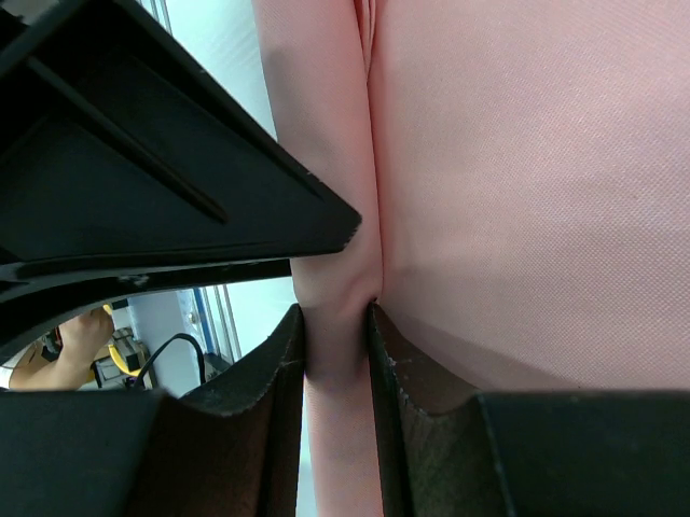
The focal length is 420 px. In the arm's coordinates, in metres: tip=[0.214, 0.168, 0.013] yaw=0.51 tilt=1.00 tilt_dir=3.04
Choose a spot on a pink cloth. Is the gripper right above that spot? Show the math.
Pink cloth: pixel (509, 137)
Going straight down, the gripper lands at: (337, 318)
Gap right in the image ≈ 0.051 m
Gap up in the image ≈ 0.064 m
Image right, in the arm's axes = (cos(yaw), sin(yaw)) = (cos(0.51), sin(0.51)) = (0.873, 0.488)
Image up, in the arm's axes = (-sin(yaw), cos(yaw)) = (-0.488, 0.873)
Move = gap right × image right + gap up × image up = 0.051 × (0.873, 0.488) + 0.064 × (-0.488, 0.873) = (0.013, 0.081) m
Target = tip + move = (0.214, 0.168) + (0.013, 0.081) = (0.227, 0.249) m
Length of the move = √(0.013² + 0.081²) = 0.082 m
Lined up (within 0.02 m)? 0.082 ≥ 0.02, so no
